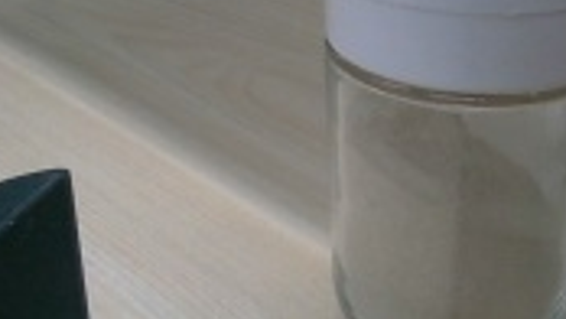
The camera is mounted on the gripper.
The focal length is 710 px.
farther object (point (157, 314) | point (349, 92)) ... Point (157, 314)
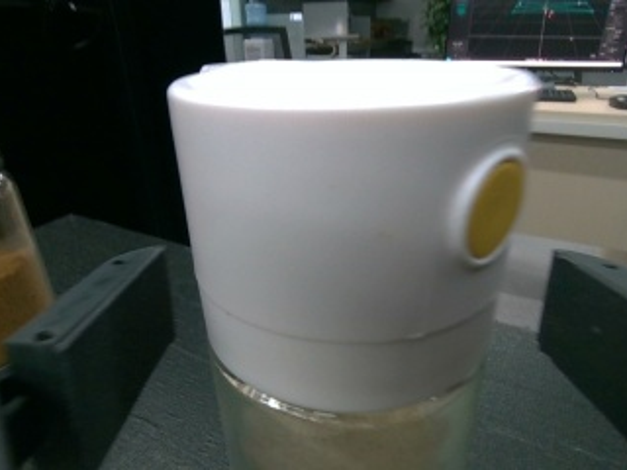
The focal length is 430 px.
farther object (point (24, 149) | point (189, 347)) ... Point (24, 149)
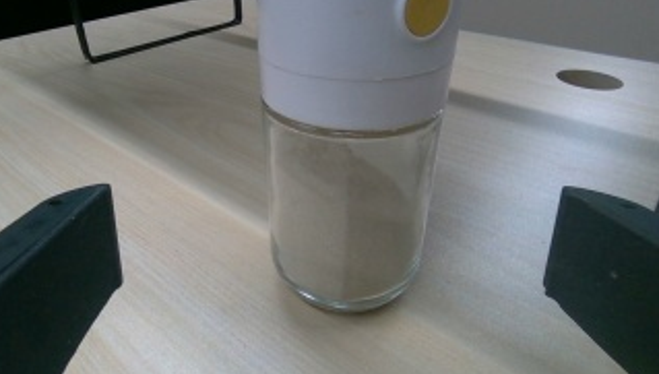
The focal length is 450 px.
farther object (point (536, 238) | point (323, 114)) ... Point (536, 238)
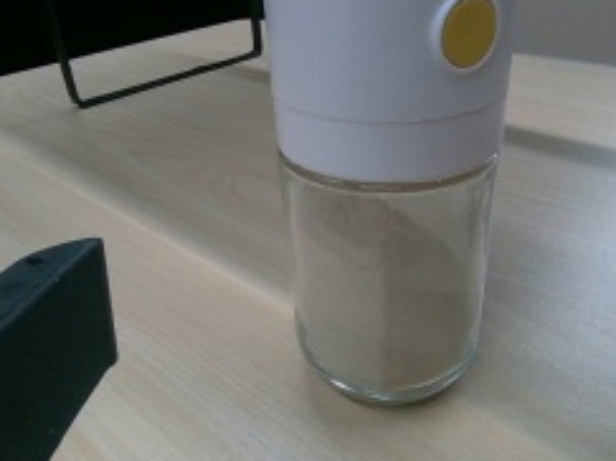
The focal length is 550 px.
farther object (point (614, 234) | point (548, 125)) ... Point (548, 125)
